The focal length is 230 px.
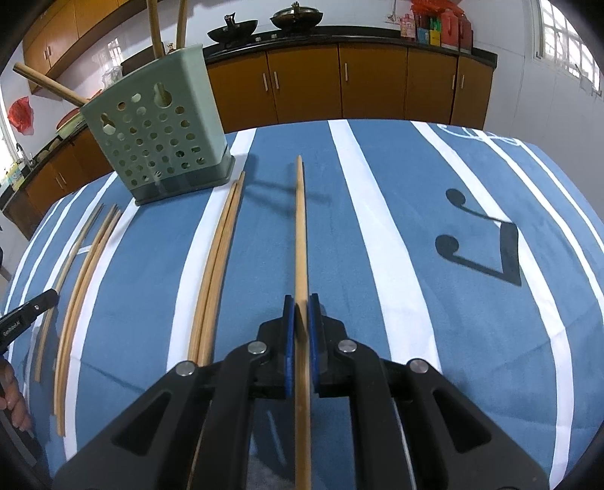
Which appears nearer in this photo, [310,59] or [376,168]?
[376,168]

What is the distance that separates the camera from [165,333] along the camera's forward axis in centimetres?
12.9

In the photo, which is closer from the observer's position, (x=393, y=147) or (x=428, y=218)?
(x=428, y=218)

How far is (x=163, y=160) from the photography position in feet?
0.64

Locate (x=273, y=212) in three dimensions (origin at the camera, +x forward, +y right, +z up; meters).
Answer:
(0.190, -0.023, 0.028)

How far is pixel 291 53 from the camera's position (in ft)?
2.97

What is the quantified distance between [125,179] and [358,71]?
1.32 m

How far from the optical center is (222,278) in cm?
15.1

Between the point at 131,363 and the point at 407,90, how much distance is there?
1.62 meters

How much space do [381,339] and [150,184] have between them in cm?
26.4

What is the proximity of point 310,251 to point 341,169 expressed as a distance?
0.11 metres

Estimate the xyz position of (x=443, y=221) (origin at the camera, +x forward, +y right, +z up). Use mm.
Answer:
(166, 118, 21)

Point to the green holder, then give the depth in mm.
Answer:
[159, 132], 168 mm

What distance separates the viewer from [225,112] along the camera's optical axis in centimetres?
113.6

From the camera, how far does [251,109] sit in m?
1.15

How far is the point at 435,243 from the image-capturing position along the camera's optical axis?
153 mm

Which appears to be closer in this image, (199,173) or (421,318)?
(421,318)

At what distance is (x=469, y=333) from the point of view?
4.21 inches
